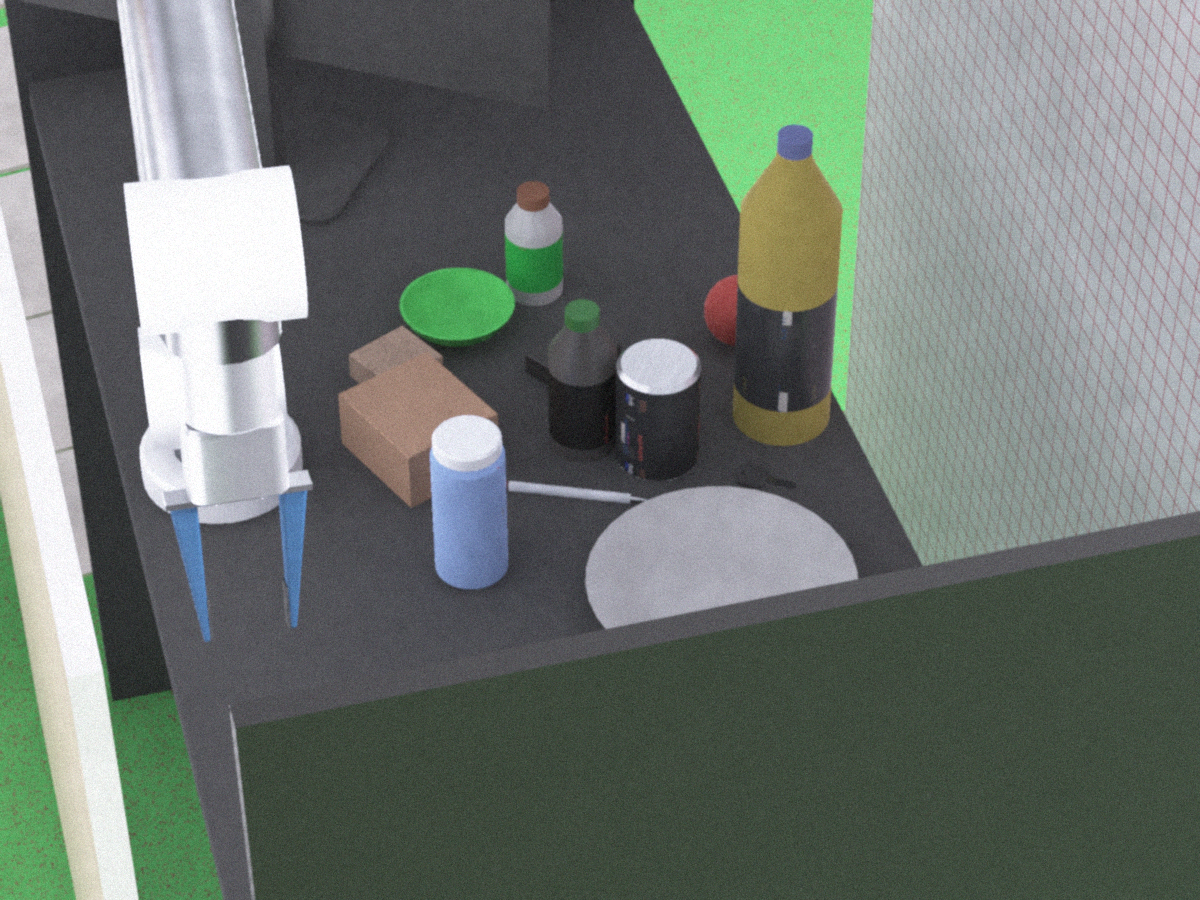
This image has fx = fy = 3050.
> the depth at the box at column 405, row 421 in centimetres? Roughly is fine.
Approximately 268 cm
> the depth at the bowl at column 457, row 306 in centimetres? Roughly is fine.
Approximately 288 cm
> the depth at the pen at column 573, row 492 in centimetres? Roughly is fine.
Approximately 268 cm
> the depth at the spot at column 1113, row 501 in centimetres? Roughly is fine.
Approximately 298 cm
> the depth at the plate at column 709, row 554 in centimetres? Roughly is fine.
Approximately 263 cm
> the depth at the spot at column 659, row 453 in centimetres? Roughly is fine.
Approximately 268 cm
> how about the spot at column 450, row 384, is it farther than 500 cm from the camera
Reply YES or NO.
NO
> Camera distance of the spot at column 128, row 169 in centimetres? Roughly is fine.
Approximately 305 cm
